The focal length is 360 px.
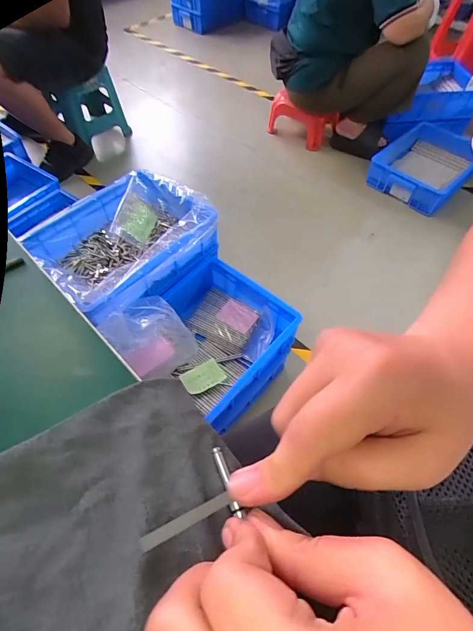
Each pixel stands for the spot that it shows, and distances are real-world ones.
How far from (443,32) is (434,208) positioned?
94.5cm

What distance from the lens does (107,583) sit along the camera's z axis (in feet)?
0.45

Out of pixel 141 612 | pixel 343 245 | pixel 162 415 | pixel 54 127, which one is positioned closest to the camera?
pixel 141 612

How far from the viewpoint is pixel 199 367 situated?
821 mm

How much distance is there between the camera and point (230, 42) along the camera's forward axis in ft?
5.82

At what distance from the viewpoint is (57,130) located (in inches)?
47.23

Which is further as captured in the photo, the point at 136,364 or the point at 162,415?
the point at 136,364

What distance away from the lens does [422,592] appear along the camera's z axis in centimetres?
10.8

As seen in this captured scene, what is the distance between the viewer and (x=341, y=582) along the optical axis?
11.8 cm

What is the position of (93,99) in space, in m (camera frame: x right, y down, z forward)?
(-0.564, -0.849, 1.397)

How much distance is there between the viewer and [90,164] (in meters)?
1.35

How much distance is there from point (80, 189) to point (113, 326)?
0.84 m

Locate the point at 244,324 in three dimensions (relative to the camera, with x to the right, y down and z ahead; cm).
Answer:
(1.9, 2.3, 89.6)

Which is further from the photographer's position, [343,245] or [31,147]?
[343,245]

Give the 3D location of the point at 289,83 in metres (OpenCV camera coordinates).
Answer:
(0.217, -0.948, 1.450)

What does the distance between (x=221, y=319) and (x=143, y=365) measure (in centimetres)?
24.5

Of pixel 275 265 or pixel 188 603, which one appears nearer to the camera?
pixel 188 603

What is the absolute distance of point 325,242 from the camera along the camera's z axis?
163.1cm

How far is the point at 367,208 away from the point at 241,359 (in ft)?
3.40

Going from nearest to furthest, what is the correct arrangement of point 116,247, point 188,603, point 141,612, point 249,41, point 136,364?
1. point 188,603
2. point 141,612
3. point 136,364
4. point 116,247
5. point 249,41

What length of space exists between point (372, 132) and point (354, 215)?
0.33 m

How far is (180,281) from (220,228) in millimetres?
734

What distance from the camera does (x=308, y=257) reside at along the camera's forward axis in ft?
5.47
